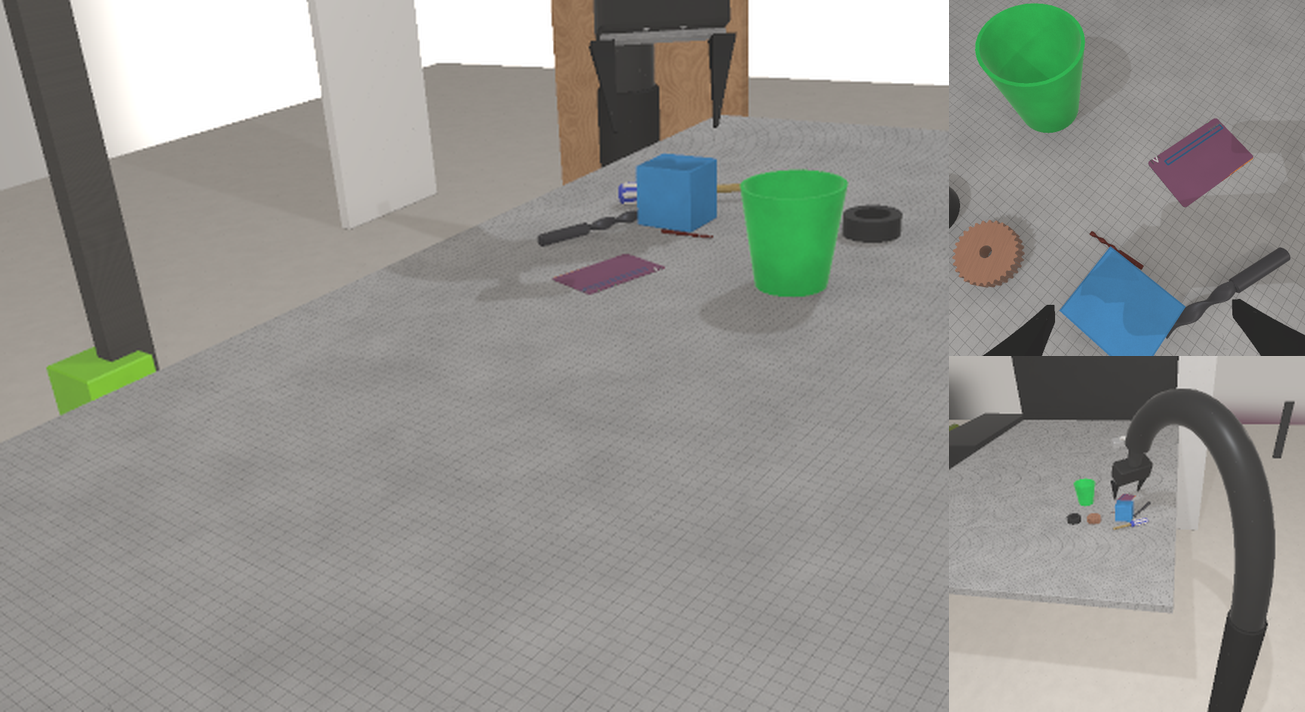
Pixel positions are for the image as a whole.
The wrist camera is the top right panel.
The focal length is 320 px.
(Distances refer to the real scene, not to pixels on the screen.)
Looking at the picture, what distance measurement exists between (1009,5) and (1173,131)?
9.58 inches

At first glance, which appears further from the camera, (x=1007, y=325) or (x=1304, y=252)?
(x=1304, y=252)

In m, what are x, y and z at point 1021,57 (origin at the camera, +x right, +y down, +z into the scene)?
(-0.095, -0.108, 0.284)

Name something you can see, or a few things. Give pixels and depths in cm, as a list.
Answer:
- card (1200,162): 30.0 cm
- cup (1033,59): 29.3 cm
- block (1123,308): 19.4 cm
- gear (980,249): 24.2 cm

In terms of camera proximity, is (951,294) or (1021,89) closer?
(1021,89)

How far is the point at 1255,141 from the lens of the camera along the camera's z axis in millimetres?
313

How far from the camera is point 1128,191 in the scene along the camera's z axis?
287 mm

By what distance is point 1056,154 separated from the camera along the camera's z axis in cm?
29.7

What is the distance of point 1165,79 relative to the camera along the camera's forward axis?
13.23 inches

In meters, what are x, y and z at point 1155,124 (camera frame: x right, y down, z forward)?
(0.028, -0.052, 0.314)

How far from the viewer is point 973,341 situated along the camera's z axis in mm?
235

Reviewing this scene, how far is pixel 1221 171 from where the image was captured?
0.30m

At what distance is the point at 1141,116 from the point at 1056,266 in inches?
6.35

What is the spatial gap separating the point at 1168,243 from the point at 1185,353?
82mm

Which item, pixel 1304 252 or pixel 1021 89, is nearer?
pixel 1021 89

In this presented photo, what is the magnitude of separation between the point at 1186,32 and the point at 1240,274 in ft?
0.86

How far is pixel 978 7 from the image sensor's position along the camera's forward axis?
0.36 meters

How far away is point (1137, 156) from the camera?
0.985 feet
